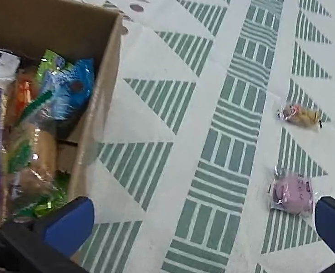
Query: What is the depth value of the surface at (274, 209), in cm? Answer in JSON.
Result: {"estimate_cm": 32.2}
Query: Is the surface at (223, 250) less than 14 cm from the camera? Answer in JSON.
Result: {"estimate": false}
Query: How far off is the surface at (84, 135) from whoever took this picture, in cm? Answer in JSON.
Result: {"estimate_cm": 19.6}
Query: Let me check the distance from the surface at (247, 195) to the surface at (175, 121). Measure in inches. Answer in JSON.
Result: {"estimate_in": 4.1}
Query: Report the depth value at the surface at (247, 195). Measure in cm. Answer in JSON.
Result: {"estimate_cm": 32.2}
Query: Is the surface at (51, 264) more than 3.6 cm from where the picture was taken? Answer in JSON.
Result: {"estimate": true}
